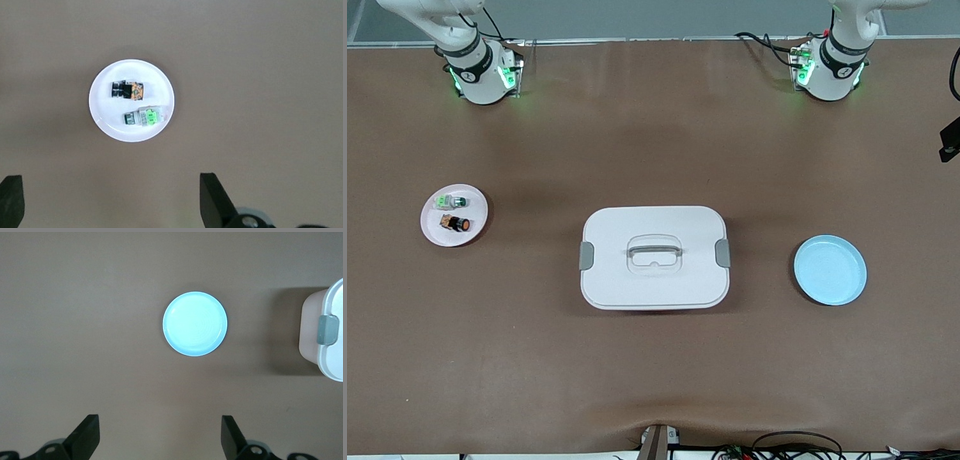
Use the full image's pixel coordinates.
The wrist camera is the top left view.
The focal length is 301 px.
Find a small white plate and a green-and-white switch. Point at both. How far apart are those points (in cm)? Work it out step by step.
Small white plate: at (105, 110), depth ≈ 66.3 cm
Green-and-white switch: at (145, 116), depth ≈ 64.6 cm
Gap across the image ≈ 8.7 cm
Depth gap = 66.3 - 64.6 = 1.7 cm
Straight-line distance = sqrt(gap across the image^2 + depth gap^2) = sqrt(8.7^2 + 1.7^2) = 8.9 cm
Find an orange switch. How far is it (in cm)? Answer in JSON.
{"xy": [129, 89], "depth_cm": 64.4}
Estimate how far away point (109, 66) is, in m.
0.641
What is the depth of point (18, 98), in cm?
67.2
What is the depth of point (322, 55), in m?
0.637
